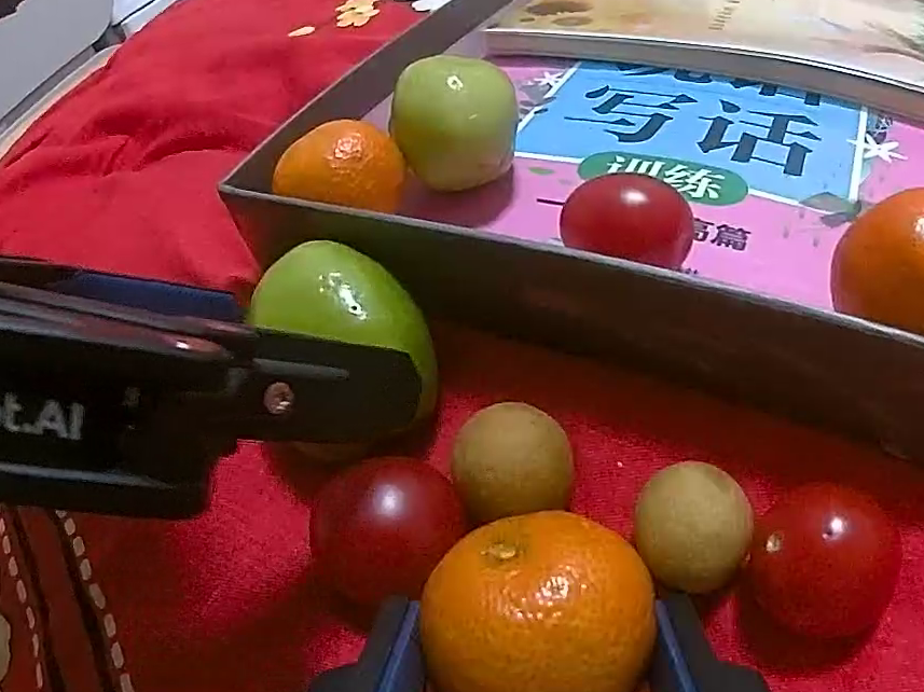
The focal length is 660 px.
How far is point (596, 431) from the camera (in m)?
0.141
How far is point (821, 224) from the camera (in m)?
0.164
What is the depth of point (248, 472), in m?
0.149
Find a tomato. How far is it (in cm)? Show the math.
Location: (387, 528)
Endpoints: (334, 588), (429, 464)
Size in pixels = √((429 − 334)² + (588 − 464)²) = 156 px
Physical size ≈ 3.1 cm
Depth = focal length × physical size / size in pixels = 660 × 3.1 / 156 = 13.1 cm
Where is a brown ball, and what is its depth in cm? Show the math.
Location: (513, 460)
Endpoints: (451, 472), (570, 448)
Size in pixels = √((570 − 451)² + (472 − 448)²) = 121 px
Physical size ≈ 2.4 cm
Depth = focal length × physical size / size in pixels = 660 × 2.4 / 121 = 13.1 cm
